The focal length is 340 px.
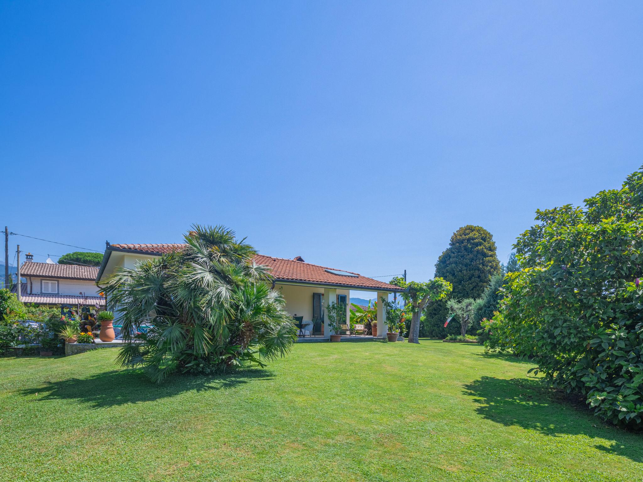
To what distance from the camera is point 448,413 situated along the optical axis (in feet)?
18.7

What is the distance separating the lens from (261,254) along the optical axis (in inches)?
852

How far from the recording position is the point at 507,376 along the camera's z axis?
9.55 meters

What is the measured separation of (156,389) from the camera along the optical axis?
690 centimetres

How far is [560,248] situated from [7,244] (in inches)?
1473

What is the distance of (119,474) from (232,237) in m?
5.96

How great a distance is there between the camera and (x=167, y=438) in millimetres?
4367

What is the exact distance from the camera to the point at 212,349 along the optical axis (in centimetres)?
782

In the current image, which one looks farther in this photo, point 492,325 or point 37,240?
point 37,240

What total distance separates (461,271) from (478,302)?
191 inches

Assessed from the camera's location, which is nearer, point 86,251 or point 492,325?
point 492,325

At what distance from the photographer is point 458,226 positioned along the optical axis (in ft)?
94.0

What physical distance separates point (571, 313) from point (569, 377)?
1.33m

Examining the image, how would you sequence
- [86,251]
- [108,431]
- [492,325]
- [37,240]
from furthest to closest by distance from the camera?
[86,251], [37,240], [492,325], [108,431]

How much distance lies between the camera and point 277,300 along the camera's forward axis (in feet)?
29.6

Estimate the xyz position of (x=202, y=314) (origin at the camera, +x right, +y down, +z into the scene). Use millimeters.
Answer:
(-2523, 1548, 7273)

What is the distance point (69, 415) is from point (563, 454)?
690cm

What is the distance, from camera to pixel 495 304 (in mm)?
22031

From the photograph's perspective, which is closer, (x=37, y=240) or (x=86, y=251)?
(x=37, y=240)

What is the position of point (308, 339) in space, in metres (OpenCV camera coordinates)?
(-0.65, 5.02, 17.64)

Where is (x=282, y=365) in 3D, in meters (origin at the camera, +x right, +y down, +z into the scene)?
(-1.08, 3.45, 9.53)

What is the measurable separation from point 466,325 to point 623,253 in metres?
18.6

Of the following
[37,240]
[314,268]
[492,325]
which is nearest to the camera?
[492,325]
